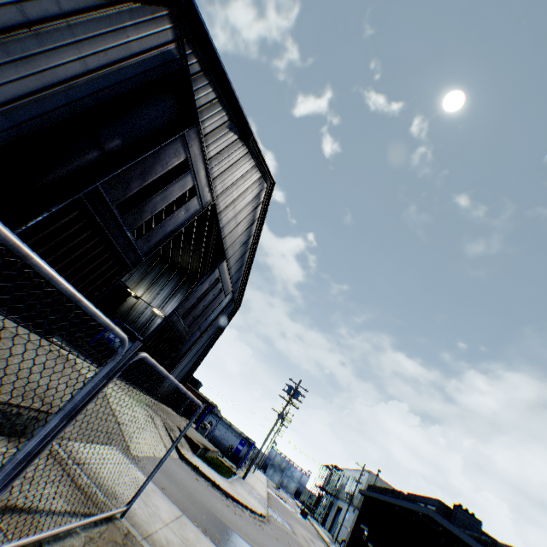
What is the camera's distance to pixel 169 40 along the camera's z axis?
9938 mm

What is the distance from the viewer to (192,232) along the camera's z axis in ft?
91.2

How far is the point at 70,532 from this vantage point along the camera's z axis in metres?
3.68

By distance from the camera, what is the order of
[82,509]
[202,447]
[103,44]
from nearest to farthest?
[82,509] → [103,44] → [202,447]

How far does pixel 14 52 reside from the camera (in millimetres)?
6871

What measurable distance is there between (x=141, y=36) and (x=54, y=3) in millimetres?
2577

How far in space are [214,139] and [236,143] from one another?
6.47 ft

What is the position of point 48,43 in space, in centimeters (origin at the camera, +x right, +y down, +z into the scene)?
(-602, -616, 731)

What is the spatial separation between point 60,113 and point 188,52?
554 cm

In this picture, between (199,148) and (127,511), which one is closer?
(127,511)

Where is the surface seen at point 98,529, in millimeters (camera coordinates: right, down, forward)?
(-2646, 3875, 4141)

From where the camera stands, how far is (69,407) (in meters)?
2.43

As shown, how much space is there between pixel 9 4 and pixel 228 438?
36.4 meters

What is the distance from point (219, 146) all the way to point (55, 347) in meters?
12.0

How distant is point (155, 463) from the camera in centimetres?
998

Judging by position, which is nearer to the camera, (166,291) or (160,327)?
(160,327)

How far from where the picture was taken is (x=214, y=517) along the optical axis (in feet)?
30.9

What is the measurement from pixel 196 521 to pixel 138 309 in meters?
24.8

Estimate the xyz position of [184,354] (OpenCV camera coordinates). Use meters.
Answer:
(-7.47, 6.76, 22.88)

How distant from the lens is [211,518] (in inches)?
360

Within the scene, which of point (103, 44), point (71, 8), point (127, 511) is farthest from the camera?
point (103, 44)

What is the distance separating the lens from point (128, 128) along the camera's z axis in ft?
35.0

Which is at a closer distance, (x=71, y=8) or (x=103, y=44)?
(x=71, y=8)
